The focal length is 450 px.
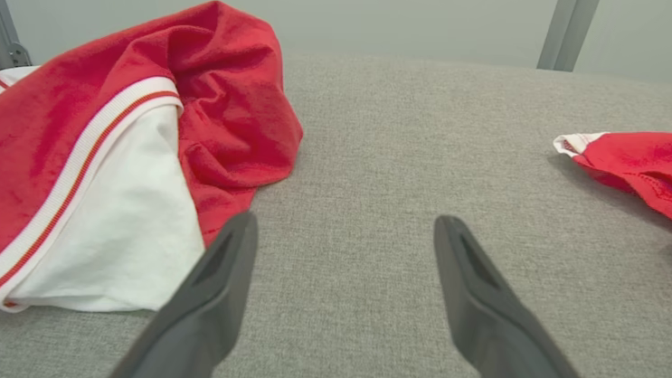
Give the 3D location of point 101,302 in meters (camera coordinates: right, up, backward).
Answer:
(-0.108, -0.053, -0.199)

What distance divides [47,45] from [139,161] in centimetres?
83.1

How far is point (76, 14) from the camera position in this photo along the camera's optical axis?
0.798m

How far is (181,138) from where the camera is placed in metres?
0.238

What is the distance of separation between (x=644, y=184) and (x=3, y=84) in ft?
1.462

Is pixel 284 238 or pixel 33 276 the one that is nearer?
pixel 33 276

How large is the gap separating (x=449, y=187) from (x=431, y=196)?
0.016m

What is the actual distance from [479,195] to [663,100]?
0.910ft

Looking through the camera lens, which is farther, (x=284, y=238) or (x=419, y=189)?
(x=419, y=189)

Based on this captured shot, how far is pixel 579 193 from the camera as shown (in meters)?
0.280

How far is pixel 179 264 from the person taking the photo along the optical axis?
7.75 inches

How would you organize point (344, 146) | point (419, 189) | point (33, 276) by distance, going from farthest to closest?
point (344, 146), point (419, 189), point (33, 276)

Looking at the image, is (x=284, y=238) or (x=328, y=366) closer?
(x=328, y=366)

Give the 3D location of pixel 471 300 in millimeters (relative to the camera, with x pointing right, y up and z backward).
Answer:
(25, -21, -80)

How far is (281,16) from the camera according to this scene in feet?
2.551

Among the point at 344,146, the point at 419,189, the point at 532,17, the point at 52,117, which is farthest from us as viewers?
the point at 532,17

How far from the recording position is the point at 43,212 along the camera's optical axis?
0.202m

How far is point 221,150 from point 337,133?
10.0cm

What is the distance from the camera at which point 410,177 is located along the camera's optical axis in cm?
28.6

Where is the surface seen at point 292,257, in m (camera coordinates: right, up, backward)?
(-0.023, -0.036, -0.231)

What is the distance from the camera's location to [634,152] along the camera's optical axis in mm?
279

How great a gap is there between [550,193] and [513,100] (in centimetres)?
13.8

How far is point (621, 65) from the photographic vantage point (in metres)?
0.793
